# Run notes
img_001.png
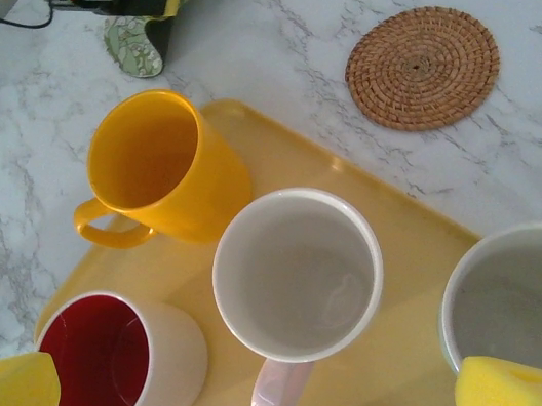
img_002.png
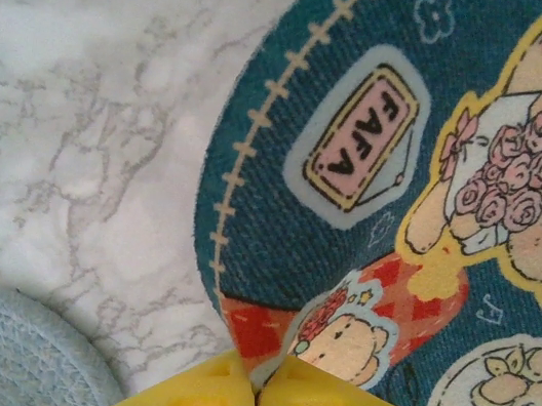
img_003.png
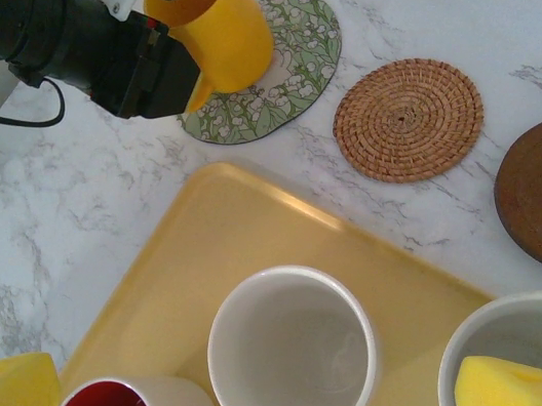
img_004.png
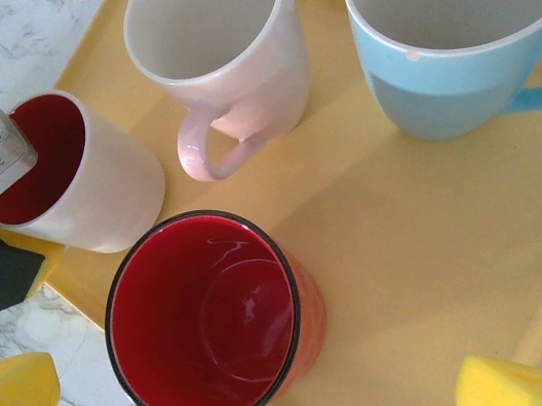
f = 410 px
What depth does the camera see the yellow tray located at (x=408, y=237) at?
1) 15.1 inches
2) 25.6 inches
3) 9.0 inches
3) 9.0 inches
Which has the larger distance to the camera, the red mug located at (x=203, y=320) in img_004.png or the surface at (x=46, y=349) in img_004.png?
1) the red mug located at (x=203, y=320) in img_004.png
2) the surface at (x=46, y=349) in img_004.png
2) the surface at (x=46, y=349) in img_004.png
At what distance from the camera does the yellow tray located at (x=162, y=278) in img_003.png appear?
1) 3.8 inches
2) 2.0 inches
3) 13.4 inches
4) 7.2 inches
3) 13.4 inches
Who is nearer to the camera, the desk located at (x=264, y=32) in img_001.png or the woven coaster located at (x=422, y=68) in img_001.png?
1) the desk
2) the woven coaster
2) the woven coaster
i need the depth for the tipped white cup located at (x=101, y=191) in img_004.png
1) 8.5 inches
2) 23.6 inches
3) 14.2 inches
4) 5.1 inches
1) 8.5 inches
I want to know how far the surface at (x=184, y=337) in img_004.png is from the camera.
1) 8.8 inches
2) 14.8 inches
1) 8.8 inches
